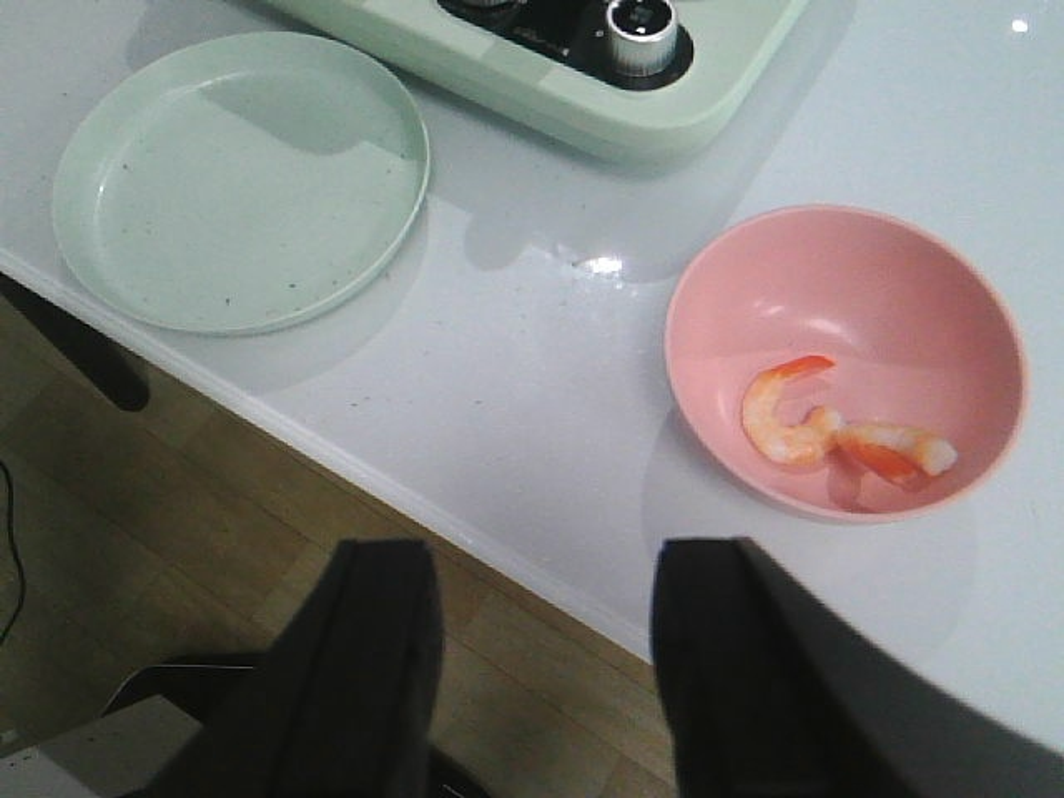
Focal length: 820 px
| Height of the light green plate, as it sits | 19 mm |
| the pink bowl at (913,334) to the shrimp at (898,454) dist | 58 mm |
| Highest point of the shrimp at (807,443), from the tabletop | 16 mm |
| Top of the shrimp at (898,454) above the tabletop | 36 mm |
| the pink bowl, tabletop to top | 56 mm |
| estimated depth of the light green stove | 374 mm |
